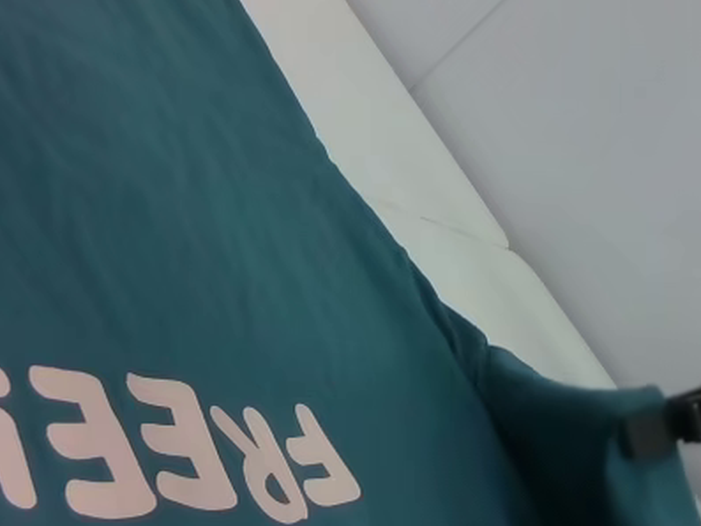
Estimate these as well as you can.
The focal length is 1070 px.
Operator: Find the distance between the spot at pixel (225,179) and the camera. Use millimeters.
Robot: Estimated at 532 millimeters.
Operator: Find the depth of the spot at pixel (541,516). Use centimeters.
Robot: Looks like 53.8 centimeters.
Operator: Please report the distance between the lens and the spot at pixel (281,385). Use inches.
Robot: 17.3 inches or so.
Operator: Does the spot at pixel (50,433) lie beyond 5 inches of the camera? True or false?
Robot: true
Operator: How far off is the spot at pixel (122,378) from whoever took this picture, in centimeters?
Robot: 36.3 centimeters, roughly.
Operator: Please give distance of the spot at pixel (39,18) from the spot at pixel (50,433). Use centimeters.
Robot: I get 24.6 centimeters.
